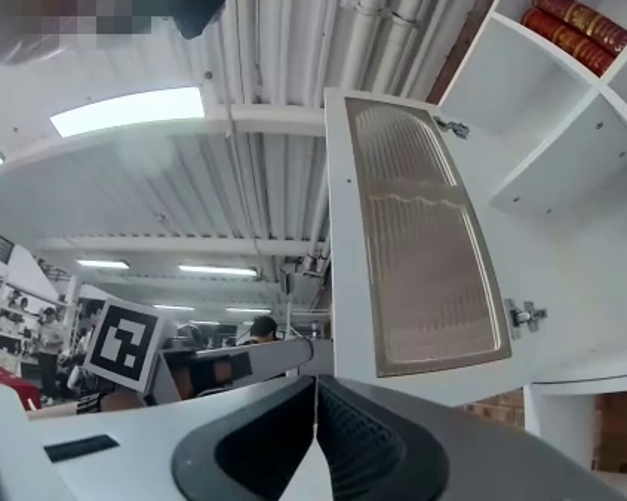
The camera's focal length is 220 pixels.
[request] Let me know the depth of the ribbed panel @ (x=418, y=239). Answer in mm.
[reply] Depth: 305 millimeters.
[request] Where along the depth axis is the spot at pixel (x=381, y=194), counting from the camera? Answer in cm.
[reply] I'd estimate 33.7 centimeters.
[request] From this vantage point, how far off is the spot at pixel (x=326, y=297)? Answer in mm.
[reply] Approximately 3307 millimeters.
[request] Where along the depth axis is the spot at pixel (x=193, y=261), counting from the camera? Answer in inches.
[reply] Approximately 131.8 inches.
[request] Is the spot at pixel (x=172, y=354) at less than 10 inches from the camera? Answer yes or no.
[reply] Yes
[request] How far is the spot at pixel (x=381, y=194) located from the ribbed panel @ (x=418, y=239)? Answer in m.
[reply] Straight line: 0.090 meters.
